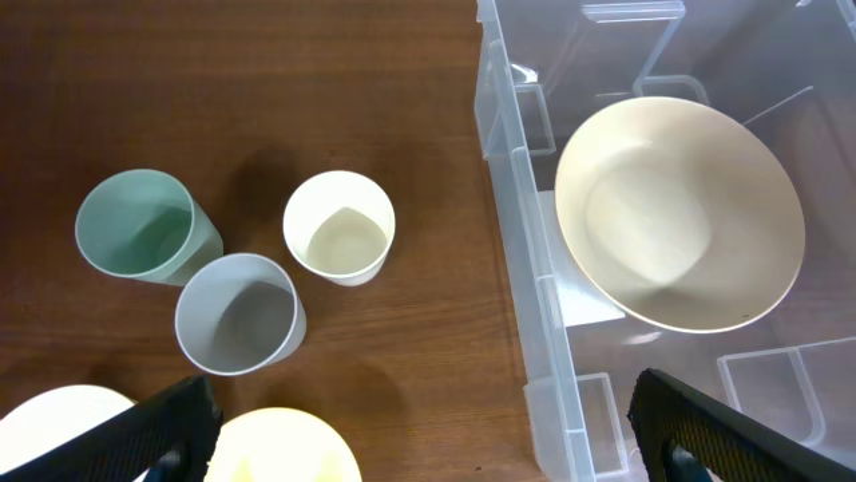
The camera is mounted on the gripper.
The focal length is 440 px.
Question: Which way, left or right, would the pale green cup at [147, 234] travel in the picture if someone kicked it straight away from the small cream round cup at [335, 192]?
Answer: left

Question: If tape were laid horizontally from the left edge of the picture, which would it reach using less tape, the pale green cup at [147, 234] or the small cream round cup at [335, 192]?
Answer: the pale green cup

